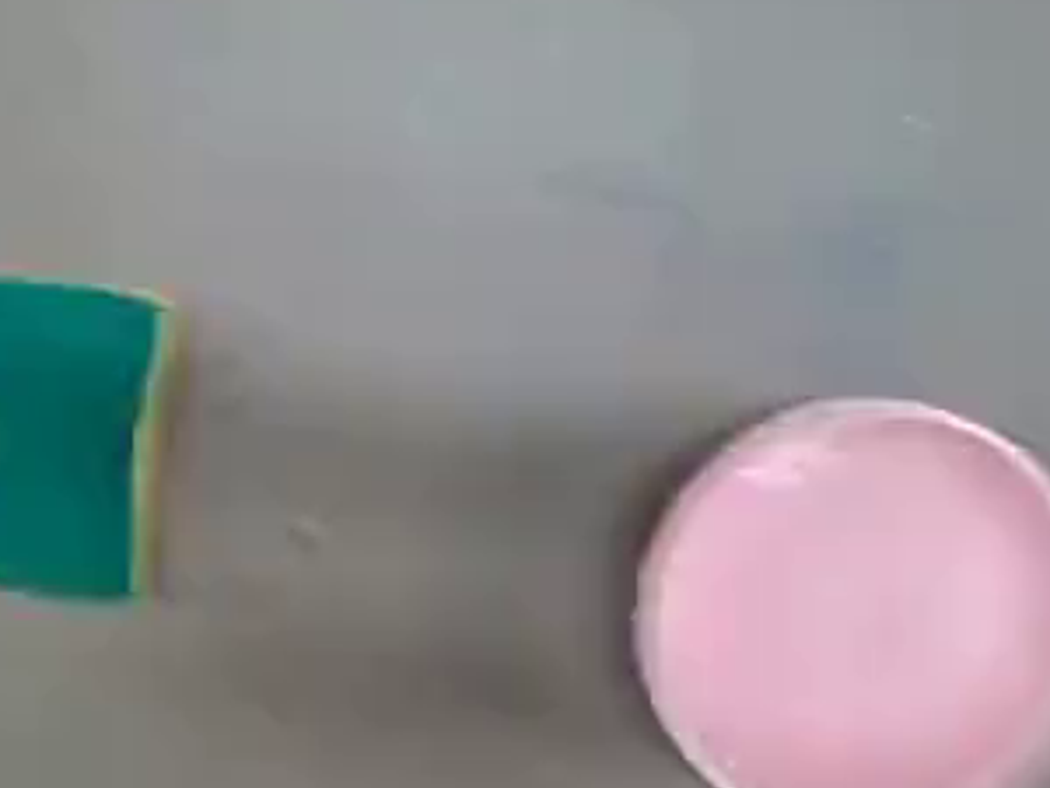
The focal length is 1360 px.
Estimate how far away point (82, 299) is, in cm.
44.8
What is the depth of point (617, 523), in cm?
45.7
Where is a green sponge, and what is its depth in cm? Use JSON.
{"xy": [61, 362], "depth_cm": 45.1}
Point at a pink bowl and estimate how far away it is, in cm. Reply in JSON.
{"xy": [869, 625], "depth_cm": 44.4}
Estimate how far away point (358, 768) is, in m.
0.477
